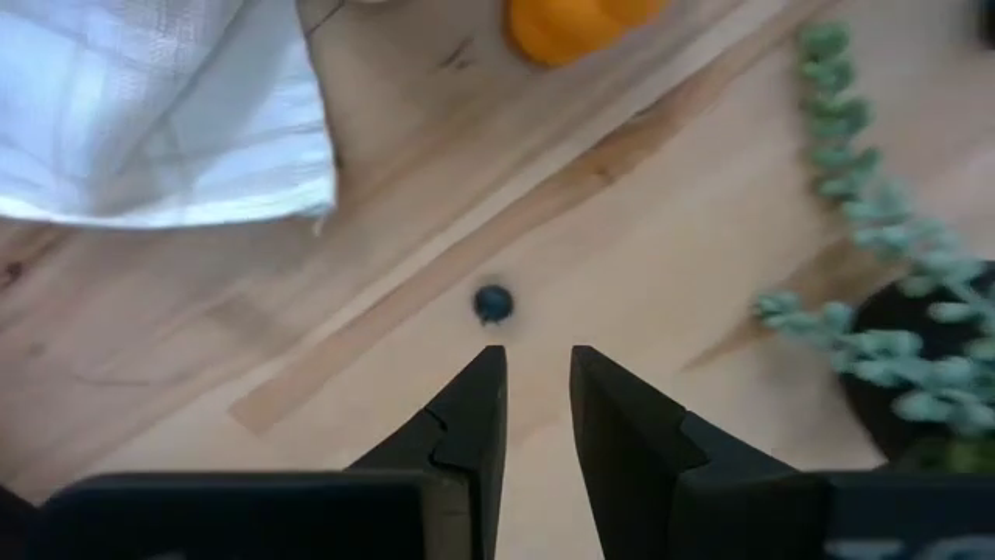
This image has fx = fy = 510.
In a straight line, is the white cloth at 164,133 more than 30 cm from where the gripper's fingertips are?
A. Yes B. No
B
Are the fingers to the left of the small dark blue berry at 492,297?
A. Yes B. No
B
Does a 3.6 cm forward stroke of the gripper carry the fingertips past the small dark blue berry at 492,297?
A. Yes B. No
B
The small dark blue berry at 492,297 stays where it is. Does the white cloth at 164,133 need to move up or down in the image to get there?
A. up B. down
B
